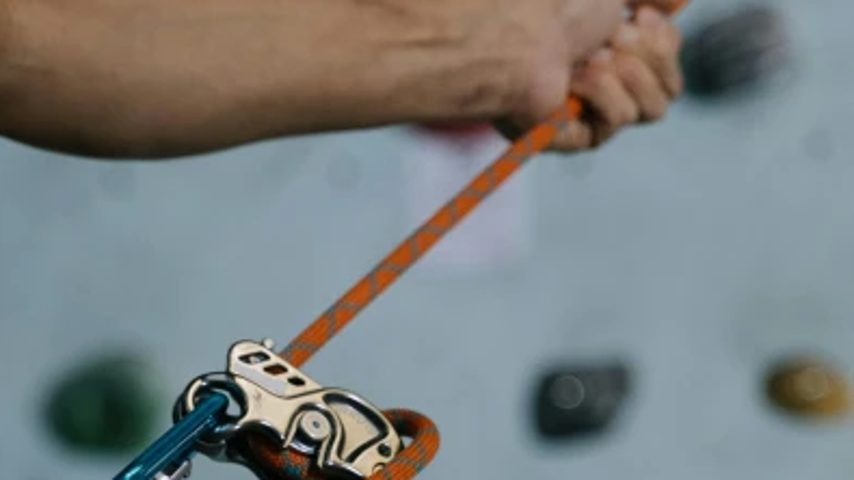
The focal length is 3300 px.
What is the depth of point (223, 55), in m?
2.231
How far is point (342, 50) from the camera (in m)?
2.263
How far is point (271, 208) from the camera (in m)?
3.403
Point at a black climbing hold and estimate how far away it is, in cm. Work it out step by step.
Pixel: (736, 52)
Edge pixels: (686, 78), (785, 24)
Apparent size = √((785 - 686)² + (78 - 24)²) = 113 px
Real size ≈ 11.5 cm
Depth = focal length × real size / apparent size = 3300 × 11.5 / 113 = 335.8 cm
